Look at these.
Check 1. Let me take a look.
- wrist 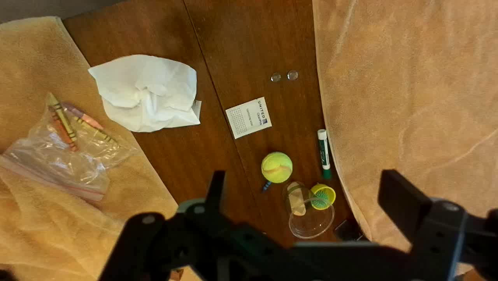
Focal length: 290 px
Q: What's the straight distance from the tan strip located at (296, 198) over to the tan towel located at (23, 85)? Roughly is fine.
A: 21in
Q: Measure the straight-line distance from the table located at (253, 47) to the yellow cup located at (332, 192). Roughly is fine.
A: 14in
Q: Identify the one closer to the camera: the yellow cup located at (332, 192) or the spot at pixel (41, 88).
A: The spot at pixel (41, 88)
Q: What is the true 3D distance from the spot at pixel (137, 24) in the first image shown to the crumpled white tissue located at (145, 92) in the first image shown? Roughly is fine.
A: 4in
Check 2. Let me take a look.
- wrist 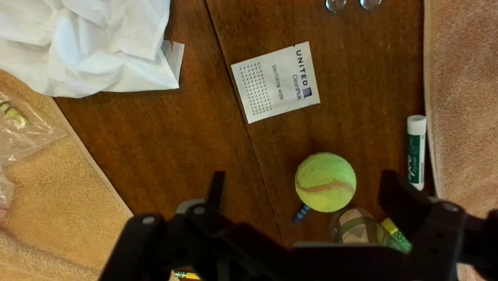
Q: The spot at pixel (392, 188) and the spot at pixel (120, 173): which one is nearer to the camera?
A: The spot at pixel (392, 188)
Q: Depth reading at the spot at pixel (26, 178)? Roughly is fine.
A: 12in
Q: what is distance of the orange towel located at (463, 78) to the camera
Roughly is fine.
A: 12in
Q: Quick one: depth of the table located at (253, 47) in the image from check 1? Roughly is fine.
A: 20in
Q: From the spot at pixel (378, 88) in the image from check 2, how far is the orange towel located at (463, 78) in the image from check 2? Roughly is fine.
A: 4in
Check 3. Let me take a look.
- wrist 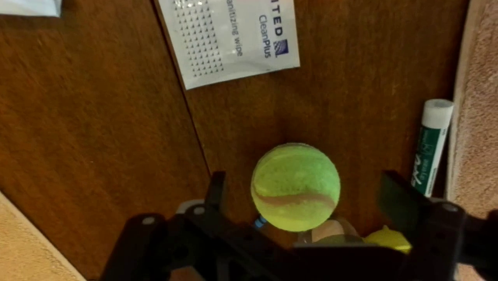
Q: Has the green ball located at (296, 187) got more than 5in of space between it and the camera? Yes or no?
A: Yes
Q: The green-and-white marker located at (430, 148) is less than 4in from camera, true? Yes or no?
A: No
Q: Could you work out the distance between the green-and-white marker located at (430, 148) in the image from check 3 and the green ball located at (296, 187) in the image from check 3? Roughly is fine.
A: 5in
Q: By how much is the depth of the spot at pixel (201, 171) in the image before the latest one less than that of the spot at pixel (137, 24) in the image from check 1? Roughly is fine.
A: 5in
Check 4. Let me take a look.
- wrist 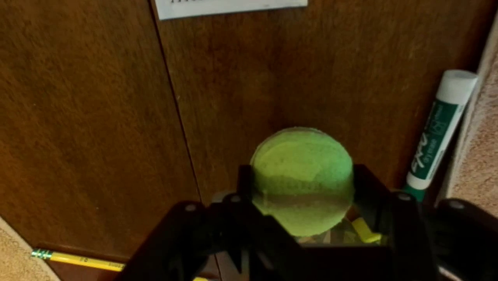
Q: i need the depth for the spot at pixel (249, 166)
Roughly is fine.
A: 6in
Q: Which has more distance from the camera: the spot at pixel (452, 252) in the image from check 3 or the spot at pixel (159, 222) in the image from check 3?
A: The spot at pixel (159, 222) in the image from check 3
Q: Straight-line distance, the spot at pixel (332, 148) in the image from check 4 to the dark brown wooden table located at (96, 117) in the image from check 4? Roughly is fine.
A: 6in
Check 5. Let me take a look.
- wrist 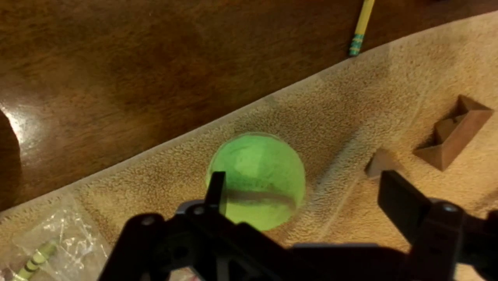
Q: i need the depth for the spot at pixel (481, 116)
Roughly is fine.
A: 9in
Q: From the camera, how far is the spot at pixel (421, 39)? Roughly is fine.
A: 9in
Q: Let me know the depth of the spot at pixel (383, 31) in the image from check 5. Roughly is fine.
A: 9in
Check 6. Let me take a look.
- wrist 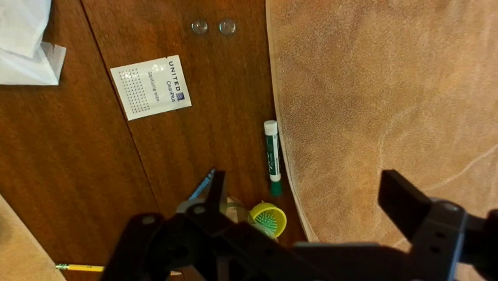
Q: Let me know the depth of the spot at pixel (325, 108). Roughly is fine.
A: 17in
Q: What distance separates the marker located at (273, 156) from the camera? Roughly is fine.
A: 16in
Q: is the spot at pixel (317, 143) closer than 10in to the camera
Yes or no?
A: No
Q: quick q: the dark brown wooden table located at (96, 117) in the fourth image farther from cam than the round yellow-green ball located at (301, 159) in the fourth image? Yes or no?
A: Yes
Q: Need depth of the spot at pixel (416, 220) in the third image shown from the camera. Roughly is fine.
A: 5in
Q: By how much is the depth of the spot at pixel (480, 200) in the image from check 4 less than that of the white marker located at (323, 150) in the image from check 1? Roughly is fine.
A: 14in
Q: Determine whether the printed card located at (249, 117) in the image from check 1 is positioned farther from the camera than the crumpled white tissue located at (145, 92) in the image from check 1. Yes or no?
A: Yes
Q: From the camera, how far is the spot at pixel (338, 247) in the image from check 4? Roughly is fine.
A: 4in
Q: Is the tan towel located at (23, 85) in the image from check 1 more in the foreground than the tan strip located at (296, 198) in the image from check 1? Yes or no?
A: Yes
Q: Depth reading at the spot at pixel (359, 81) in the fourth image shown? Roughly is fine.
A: 7in
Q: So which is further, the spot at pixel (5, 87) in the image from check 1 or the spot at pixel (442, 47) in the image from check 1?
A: The spot at pixel (442, 47) in the image from check 1
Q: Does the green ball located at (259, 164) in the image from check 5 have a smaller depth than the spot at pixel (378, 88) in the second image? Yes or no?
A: Yes
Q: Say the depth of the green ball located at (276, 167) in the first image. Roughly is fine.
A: 22in
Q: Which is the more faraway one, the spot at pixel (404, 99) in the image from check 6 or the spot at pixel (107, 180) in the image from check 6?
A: The spot at pixel (404, 99) in the image from check 6
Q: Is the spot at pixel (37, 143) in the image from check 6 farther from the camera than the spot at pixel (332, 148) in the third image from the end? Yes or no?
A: Yes
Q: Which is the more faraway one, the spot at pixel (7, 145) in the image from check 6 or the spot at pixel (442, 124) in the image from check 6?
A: The spot at pixel (442, 124) in the image from check 6
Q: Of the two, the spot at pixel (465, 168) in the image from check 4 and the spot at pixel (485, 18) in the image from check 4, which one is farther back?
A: The spot at pixel (465, 168) in the image from check 4
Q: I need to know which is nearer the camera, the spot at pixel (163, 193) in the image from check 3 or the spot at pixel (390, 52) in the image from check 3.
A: The spot at pixel (390, 52) in the image from check 3
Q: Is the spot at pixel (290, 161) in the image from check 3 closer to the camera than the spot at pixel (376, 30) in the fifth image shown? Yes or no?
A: Yes
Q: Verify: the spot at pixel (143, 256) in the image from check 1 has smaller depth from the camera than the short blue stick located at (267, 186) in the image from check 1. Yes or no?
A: Yes
